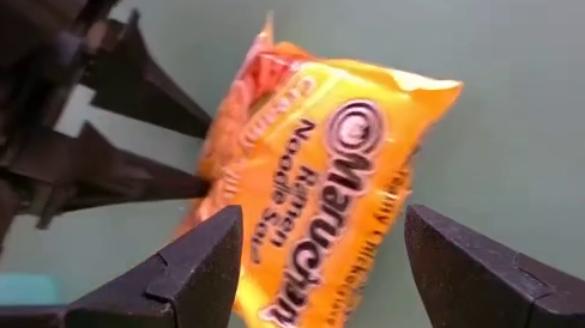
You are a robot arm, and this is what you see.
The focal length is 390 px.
1. am i right that the packet seen at column 323, row 174 is further from camera than the surface at column 163, row 42
Write 1 for yes and 0 for no.
0
2. What's the camera's distance to the surface at column 349, row 53? Use millimetres. Tell me briefly.
Roughly 204mm.
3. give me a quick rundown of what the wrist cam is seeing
A shiny printed food packet is lying on a plain grey-green surface, with dark gripper fingers coming in from the bottom edge. More dark pointed fingers reach in from the left, and there's a blurry teal patch in the lower left corner.
4. How far does the camera sit from the surface at column 514, row 283? Use millimetres. Tell me briefly.
About 63mm.
5. Give the depth of the surface at column 174, row 64 relative to the camera. Use millimetres. Tell me briefly.
Close to 275mm.
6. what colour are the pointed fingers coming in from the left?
Black or very dark brown
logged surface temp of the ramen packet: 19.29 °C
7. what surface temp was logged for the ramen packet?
19.29 °C
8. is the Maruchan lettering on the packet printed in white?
No, it's dark lettering
